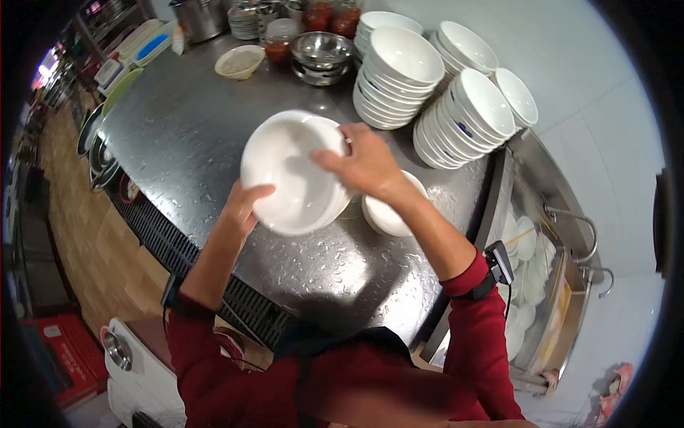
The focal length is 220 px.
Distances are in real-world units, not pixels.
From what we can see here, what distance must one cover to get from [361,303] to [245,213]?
1.100ft

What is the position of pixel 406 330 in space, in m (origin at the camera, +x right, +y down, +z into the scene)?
(0.176, 0.270, 0.484)

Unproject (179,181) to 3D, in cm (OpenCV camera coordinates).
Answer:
(-42.3, -11.0, 46.9)

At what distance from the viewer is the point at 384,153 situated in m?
0.25

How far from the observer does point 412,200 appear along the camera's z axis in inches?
9.44

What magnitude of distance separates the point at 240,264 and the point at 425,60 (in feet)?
2.10

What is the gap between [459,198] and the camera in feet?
1.88

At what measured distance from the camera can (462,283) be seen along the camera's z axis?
25.4cm

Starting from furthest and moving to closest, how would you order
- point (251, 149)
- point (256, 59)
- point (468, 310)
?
1. point (256, 59)
2. point (251, 149)
3. point (468, 310)

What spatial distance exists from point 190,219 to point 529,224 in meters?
1.10

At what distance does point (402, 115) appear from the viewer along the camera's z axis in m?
0.47

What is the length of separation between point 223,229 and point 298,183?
14.0 centimetres

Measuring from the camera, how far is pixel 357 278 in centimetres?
49.4

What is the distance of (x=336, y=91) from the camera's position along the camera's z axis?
1.826 feet

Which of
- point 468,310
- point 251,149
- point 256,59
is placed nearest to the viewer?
point 468,310

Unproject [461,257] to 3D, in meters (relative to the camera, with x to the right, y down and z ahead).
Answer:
(0.163, 0.045, 0.251)

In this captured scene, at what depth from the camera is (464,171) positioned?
23.33 inches

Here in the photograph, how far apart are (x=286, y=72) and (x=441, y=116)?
0.53m

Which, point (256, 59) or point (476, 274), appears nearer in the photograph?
point (476, 274)

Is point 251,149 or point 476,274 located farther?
point 251,149

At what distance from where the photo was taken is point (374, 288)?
49.8 cm

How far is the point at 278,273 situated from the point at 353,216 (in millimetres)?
216
